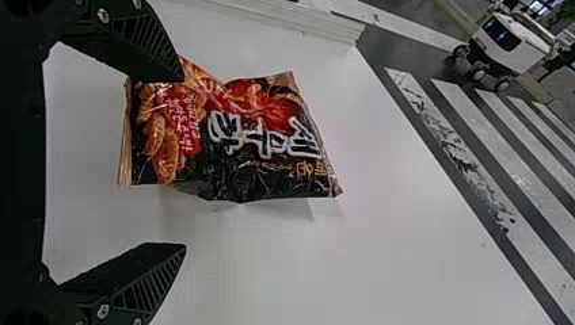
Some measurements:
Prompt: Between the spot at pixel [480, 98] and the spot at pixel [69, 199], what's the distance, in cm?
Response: About 412.7 centimetres.

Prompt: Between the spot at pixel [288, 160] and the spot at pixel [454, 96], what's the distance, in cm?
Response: About 338.2 centimetres.

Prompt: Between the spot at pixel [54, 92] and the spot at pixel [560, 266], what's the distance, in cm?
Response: About 275.4 centimetres.

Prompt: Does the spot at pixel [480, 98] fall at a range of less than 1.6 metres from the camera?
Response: Nope.

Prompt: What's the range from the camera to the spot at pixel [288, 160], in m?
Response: About 0.269 metres.

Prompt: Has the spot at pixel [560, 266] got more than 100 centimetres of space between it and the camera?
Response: Yep.

